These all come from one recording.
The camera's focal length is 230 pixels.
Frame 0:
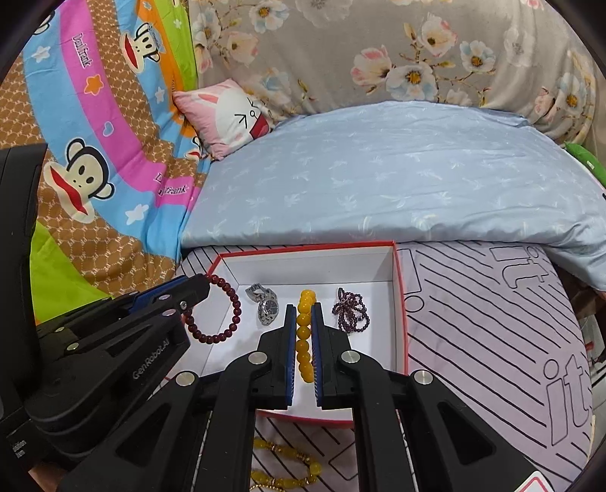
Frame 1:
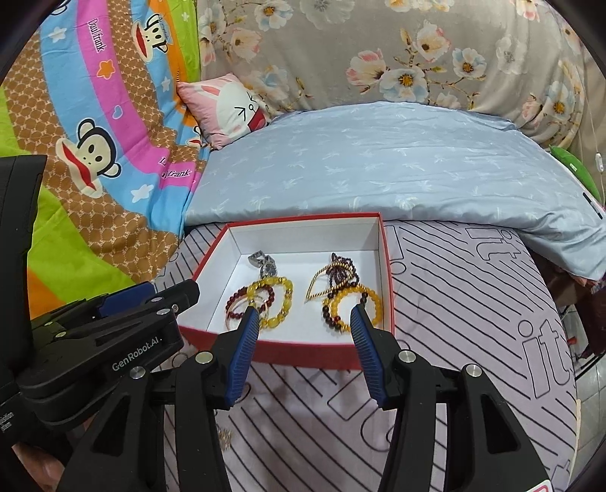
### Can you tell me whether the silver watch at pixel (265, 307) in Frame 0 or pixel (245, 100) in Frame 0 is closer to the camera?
The silver watch at pixel (265, 307) in Frame 0 sits closer.

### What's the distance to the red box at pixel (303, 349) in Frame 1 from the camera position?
Approximately 188 millimeters.

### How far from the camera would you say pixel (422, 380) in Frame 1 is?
Somewhere near 61 millimeters.

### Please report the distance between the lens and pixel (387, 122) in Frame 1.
About 711 millimeters from the camera.

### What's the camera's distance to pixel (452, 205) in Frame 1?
The camera is 326 millimeters from pixel (452, 205) in Frame 1.

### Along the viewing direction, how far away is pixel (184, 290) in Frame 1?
Pixel (184, 290) in Frame 1 sits about 143 millimeters away.

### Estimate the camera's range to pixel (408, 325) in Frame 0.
Depth: 230 millimeters.

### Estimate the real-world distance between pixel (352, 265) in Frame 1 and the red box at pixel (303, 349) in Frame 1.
I'd say 147 millimeters.

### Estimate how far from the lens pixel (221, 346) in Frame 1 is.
86 millimeters.

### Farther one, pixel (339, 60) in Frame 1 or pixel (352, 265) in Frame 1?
That would be pixel (339, 60) in Frame 1.

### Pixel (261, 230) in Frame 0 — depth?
It's roughly 375 millimeters from the lens.

